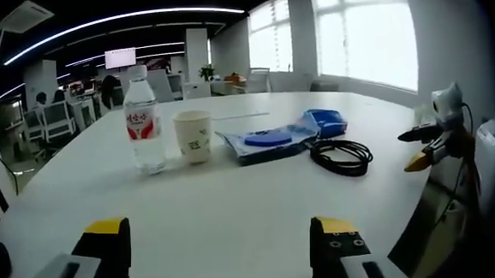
(1) To push the bottle at pixel [143, 121] aside, should the gripper travel along the left or right part of the frame?
a. left
b. right
Solution: a.
(2) To get the bottle at pixel [143, 121] out of the picture by the shortest sideways route, do I slide it left or right?
a. right
b. left
Solution: b.
